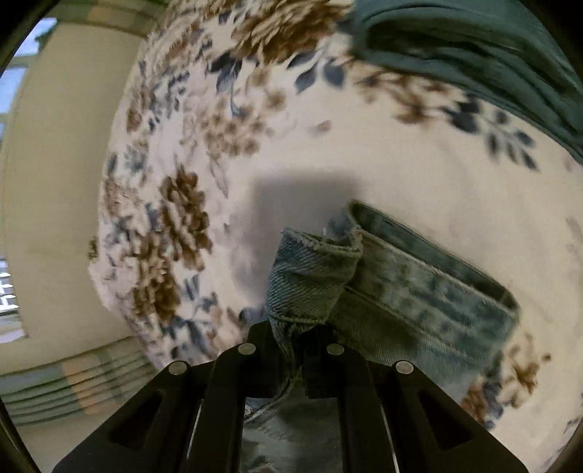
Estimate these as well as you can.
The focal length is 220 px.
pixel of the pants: (313, 277)
